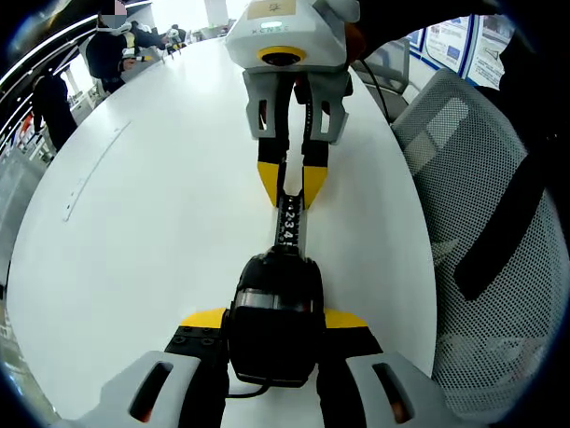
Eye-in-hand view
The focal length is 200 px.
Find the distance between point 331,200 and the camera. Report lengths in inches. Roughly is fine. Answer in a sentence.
From where the picture was taken, point 331,200 is about 8 in away.
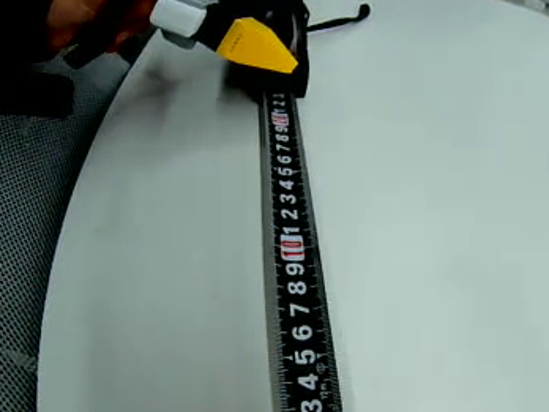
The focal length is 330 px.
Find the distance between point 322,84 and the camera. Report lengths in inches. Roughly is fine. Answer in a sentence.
From where the picture was taken, point 322,84 is about 9 in away.
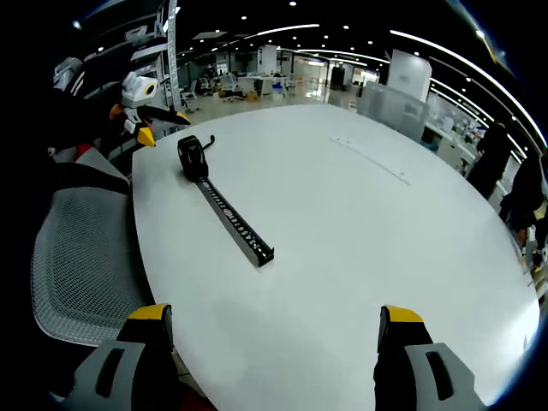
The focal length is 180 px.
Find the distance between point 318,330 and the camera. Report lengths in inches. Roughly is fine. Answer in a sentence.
From where the picture was taken, point 318,330 is about 7 in away.
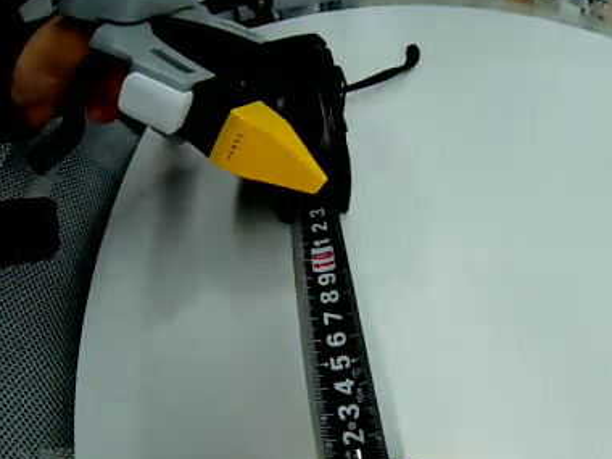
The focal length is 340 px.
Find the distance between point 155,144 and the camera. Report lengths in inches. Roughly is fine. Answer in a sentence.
From where the picture was taken, point 155,144 is about 12 in away.
